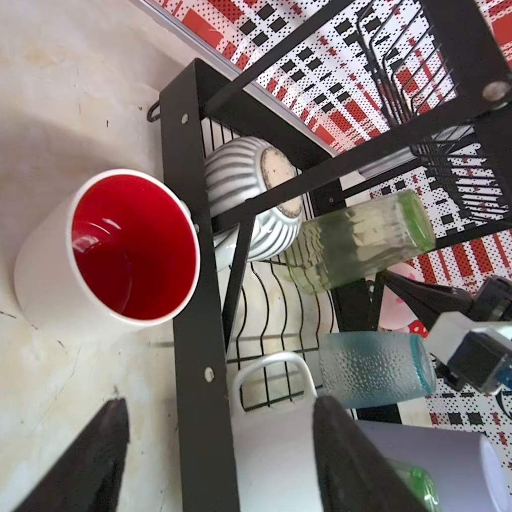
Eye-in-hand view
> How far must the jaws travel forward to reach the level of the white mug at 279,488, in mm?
roughly 51 mm
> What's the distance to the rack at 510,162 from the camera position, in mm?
roughly 140 mm
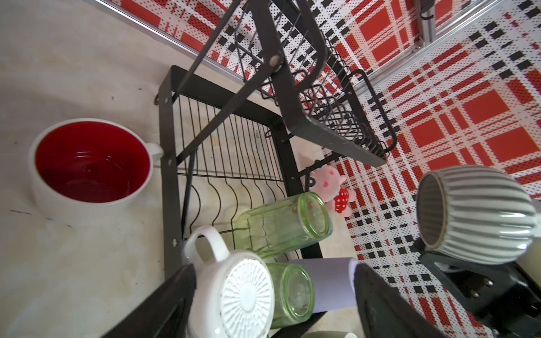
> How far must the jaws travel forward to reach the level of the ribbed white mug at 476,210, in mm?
roughly 80 mm
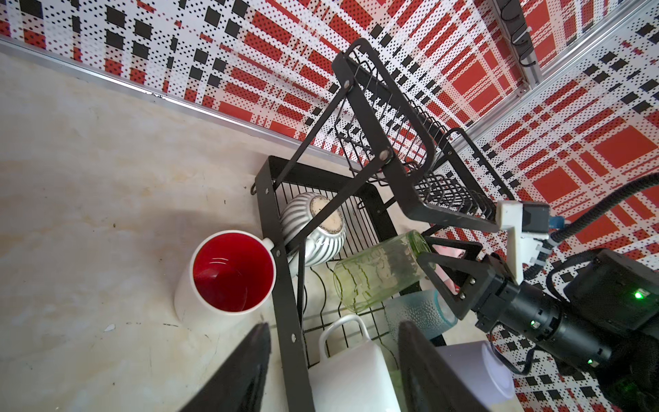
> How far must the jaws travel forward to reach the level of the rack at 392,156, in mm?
roughly 127 mm
